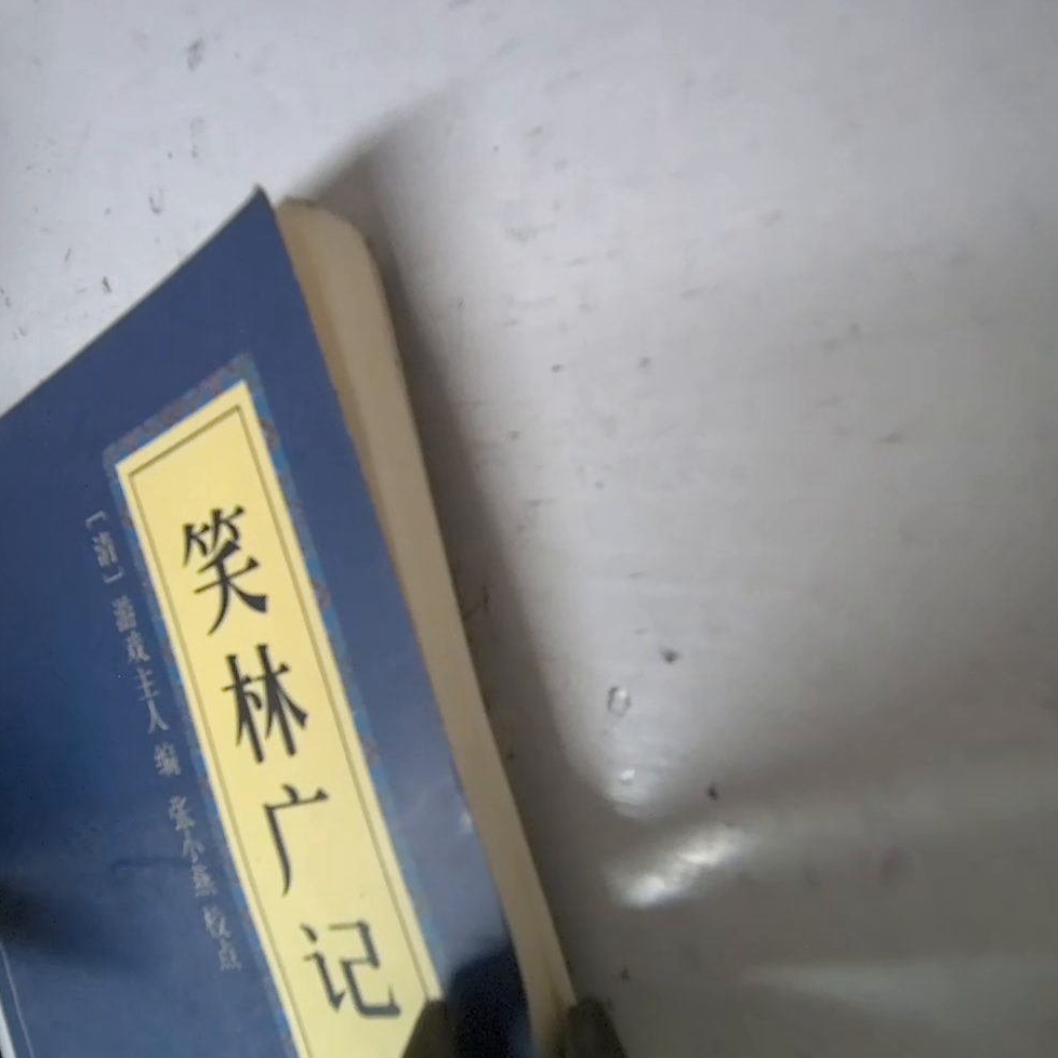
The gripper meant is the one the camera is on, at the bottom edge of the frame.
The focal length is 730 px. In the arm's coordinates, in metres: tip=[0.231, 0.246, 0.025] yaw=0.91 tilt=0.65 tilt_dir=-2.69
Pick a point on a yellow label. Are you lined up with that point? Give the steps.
Yellow label: pixel (347, 960)
Spot straight below the gripper: (505, 1034)
Error right in the picture: about -0.020 m
Error up in the picture: about 0.007 m
Picture right, in the arm's axes = (cos(yaw), sin(yaw)) = (cos(0.91), sin(0.91)) = (0.614, 0.790)
Picture up, in the arm's axes = (-sin(yaw), cos(yaw)) = (-0.790, 0.614)
Move = error right * picture right + error up * picture up = -0.020 * (0.614, 0.790) + 0.007 * (-0.790, 0.614) = (-0.018, -0.012) m
New position = tip + move = (0.231, 0.246) + (-0.018, -0.012) = (0.213, 0.234) m
Length of the move = sqrt((-0.018)^2 + (-0.012)^2) = 0.022 m
Lined up (within 0.02 m)? 0.022 >= 0.02, so no
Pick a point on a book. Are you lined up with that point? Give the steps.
Book: pixel (167, 581)
Spot straight below the gripper: (505, 1034)
Error right in the picture: about -0.053 m
Error up in the picture: about 0.053 m
Picture right, in the arm's axes = (cos(yaw), sin(yaw)) = (cos(0.91), sin(0.91)) = (0.614, 0.790)
Picture up, in the arm's axes = (-sin(yaw), cos(yaw)) = (-0.790, 0.614)
Move = error right * picture right + error up * picture up = -0.053 * (0.614, 0.790) + 0.053 * (-0.790, 0.614) = (-0.074, -0.009) m
New position = tip + move = (0.231, 0.246) + (-0.074, -0.009) = (0.157, 0.237) m
Length of the move = sqrt((-0.074)^2 + (-0.009)^2) = 0.075 m
Lined up (within 0.02 m)? 0.075 >= 0.02, so no
